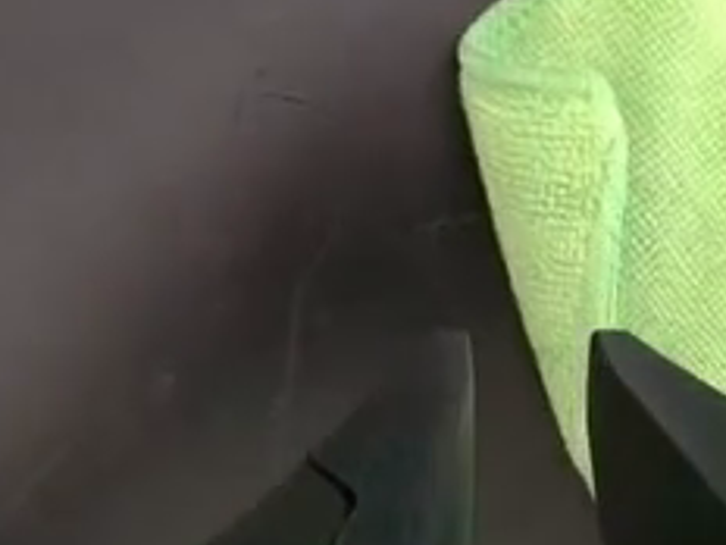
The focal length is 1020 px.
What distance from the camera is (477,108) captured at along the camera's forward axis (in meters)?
0.17

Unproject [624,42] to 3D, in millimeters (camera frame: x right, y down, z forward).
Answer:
(50, -44, 187)

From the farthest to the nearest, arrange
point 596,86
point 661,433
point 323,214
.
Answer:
point 323,214 > point 596,86 > point 661,433

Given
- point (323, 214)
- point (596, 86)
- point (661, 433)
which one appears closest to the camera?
point (661, 433)

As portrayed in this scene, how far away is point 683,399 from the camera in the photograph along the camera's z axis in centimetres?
8.6

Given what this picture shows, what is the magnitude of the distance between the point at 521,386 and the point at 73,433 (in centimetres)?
8.5

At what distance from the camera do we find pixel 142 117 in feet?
0.62

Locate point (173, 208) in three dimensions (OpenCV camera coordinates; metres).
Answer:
(-0.035, -0.012, 0.191)

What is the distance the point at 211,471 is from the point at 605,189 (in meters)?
0.09

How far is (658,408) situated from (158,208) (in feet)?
0.42

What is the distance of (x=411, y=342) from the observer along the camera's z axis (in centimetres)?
19.6

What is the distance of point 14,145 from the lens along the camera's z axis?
0.19 meters

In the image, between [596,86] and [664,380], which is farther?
[596,86]

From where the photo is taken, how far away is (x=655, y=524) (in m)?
0.08

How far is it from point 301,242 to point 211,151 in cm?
2.4

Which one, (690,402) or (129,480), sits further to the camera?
(129,480)

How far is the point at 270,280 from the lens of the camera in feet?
0.64

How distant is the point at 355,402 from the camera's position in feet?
0.65

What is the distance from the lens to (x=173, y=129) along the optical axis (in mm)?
189

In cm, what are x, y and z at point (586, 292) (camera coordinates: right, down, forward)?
(3.9, 0.3, 17.3)

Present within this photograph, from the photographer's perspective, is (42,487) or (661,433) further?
(42,487)

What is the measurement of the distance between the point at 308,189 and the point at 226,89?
0.078 feet
